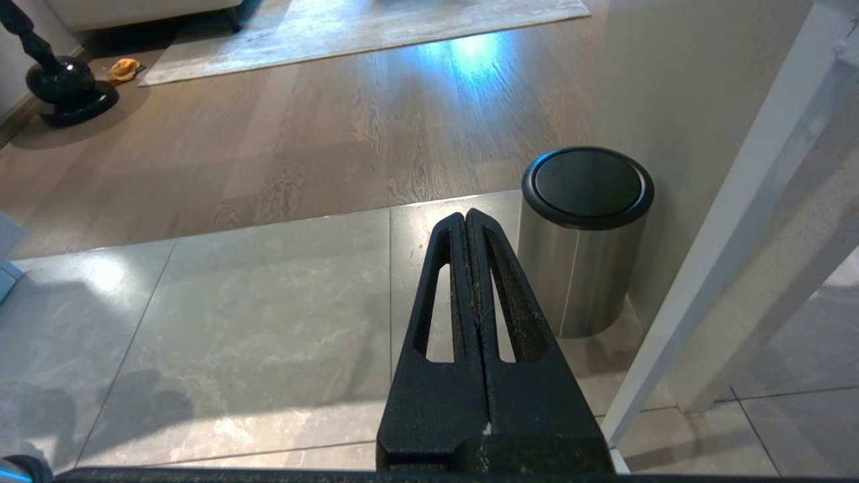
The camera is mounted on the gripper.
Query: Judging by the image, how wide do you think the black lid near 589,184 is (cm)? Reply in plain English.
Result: The breadth of the black lid near 589,184 is about 20.1 cm.
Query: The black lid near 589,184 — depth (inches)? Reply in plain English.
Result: The black lid near 589,184 lies at roughly 27.5 in from the camera.
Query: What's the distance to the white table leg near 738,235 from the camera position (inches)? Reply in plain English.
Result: From the viewpoint of this photo, the white table leg near 738,235 is 10.3 in away.
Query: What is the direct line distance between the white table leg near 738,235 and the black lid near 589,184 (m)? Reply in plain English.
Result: Taking depth into account, the white table leg near 738,235 and the black lid near 589,184 are 0.452 m apart.
